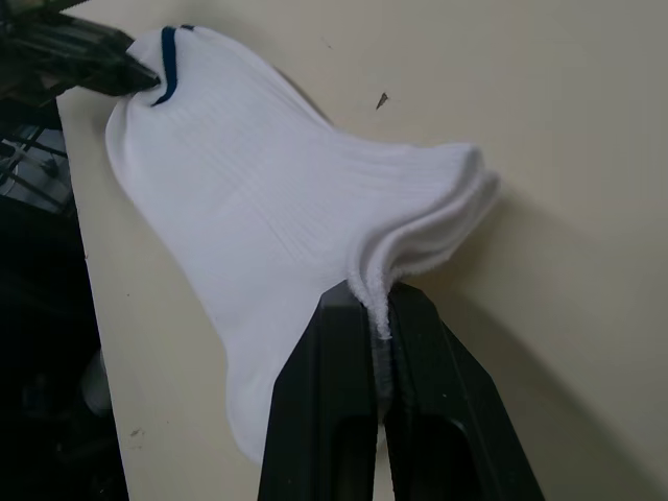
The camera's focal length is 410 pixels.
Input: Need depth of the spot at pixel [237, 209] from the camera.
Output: 6.1 inches
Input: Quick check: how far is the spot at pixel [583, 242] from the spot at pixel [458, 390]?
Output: 2.5 inches
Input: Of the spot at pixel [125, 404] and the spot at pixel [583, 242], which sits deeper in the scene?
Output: the spot at pixel [125, 404]
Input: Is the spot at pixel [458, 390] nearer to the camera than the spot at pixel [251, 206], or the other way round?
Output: the spot at pixel [458, 390]
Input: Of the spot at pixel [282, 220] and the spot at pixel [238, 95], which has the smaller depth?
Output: the spot at pixel [282, 220]
